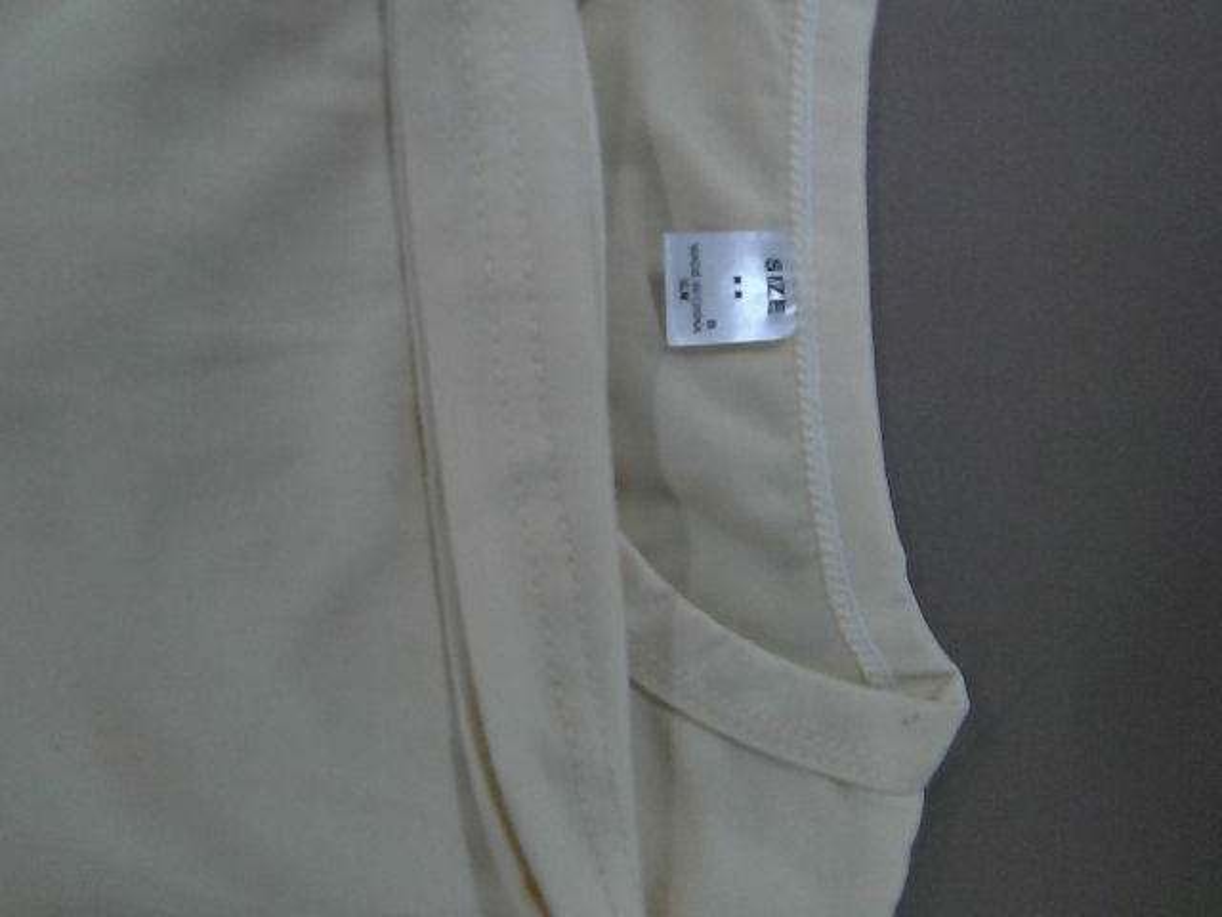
Along the camera's viewing axis, the label seen at x=728, y=277 is 16 cm out.
